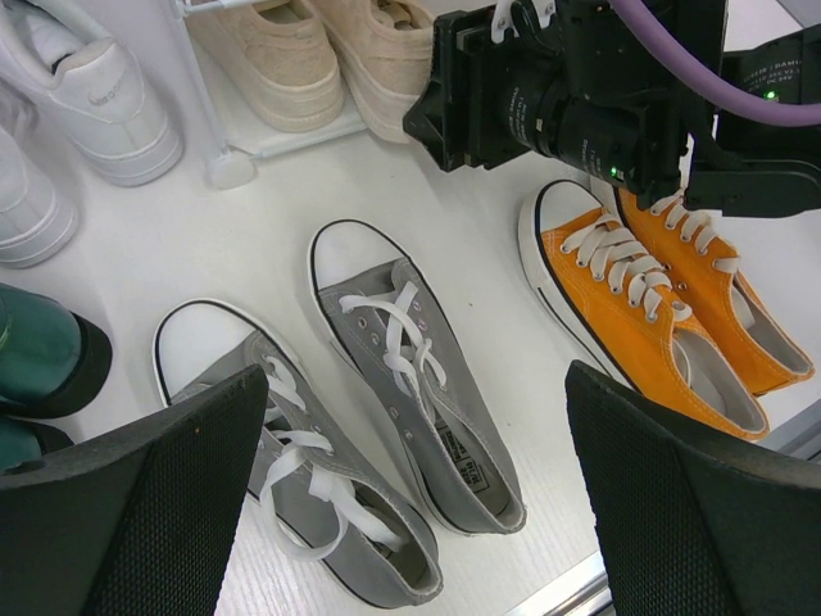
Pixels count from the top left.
Question: Would swinging the camera right bring the cream fabric shoe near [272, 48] closer to the middle of the image?
Answer: no

Question: From the camera's view, which side of the sneaker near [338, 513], left or right, is nearer to the gripper?
Answer: right

Question: From the camera's point of view, which way should the gripper move to get away from the cream fabric shoe, right or left?
Answer: right

